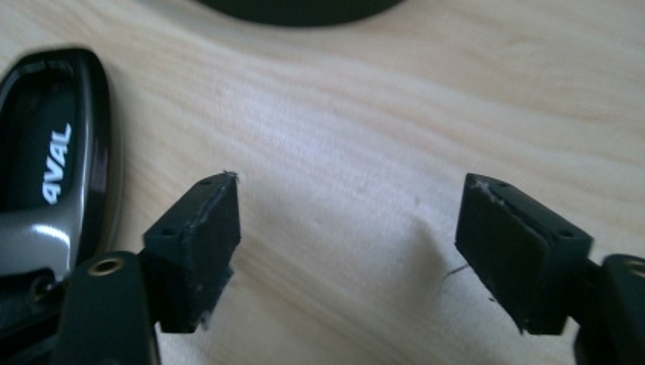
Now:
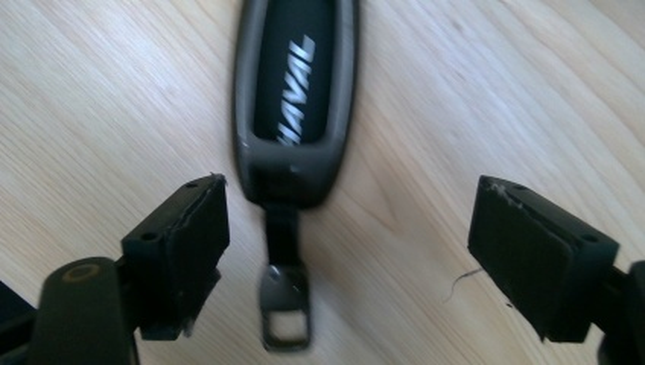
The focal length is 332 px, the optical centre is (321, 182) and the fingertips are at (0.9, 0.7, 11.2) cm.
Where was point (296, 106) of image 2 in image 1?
[56, 184]
